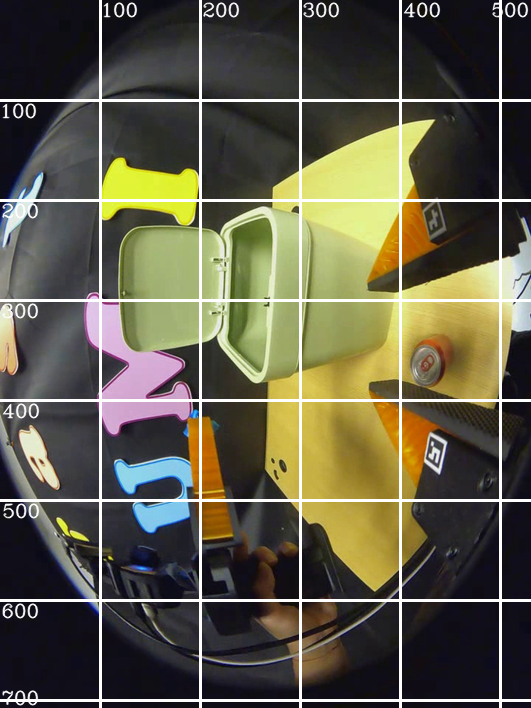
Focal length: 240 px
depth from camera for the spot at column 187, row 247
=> roughly 31 centimeters
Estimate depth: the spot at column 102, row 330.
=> roughly 40 centimeters
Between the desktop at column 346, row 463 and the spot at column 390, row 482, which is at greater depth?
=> the desktop at column 346, row 463
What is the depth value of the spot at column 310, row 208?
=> roughly 49 centimeters
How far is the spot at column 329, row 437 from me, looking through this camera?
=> roughly 55 centimeters
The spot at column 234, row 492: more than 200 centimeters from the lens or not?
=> no
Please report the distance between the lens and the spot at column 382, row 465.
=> roughly 39 centimeters
